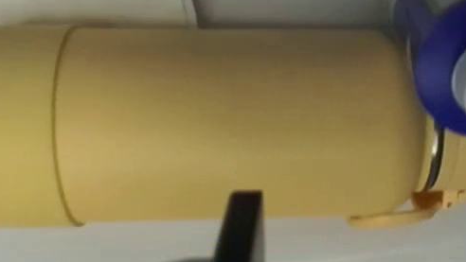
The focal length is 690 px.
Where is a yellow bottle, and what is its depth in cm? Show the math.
Location: (108, 123)
Opposite edges: (210, 30), (210, 218)
Apparent size = 218 - 30 = 188 px
True size ≈ 8.3 cm
Distance from the camera = focal length × true size / apparent size = 690 × 8.3 / 188 = 30.5 cm
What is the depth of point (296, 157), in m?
0.297
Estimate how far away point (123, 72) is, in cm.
28.7
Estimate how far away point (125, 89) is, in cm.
28.4
